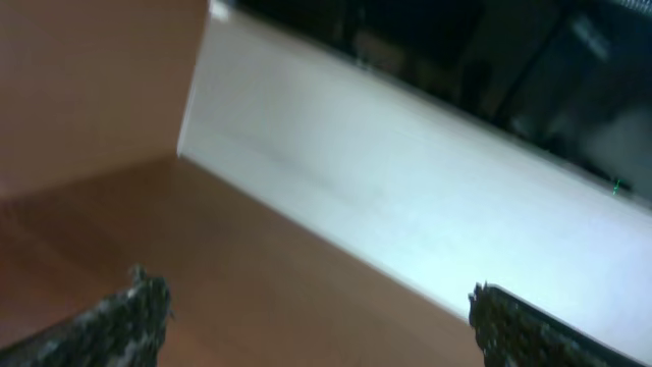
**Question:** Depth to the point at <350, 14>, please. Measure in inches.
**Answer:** 28.3 in

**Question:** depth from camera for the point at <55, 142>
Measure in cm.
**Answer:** 55.1 cm

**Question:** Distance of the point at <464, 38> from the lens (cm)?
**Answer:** 66.6 cm

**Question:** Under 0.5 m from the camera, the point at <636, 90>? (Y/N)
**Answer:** N

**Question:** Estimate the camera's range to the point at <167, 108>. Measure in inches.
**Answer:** 29.8 in

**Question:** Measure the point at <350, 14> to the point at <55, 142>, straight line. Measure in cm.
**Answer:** 61.4 cm

